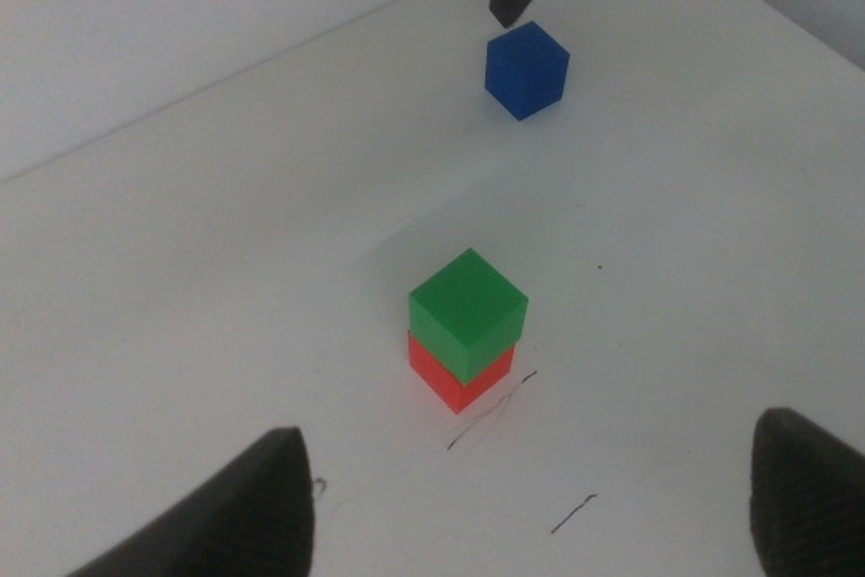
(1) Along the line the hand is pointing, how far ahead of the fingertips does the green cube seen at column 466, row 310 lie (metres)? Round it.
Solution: 0.28 metres
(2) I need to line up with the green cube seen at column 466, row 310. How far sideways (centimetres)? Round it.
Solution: 3 centimetres to the left
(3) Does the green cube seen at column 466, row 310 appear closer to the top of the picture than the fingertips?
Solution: yes
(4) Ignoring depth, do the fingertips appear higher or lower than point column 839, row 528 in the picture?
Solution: higher
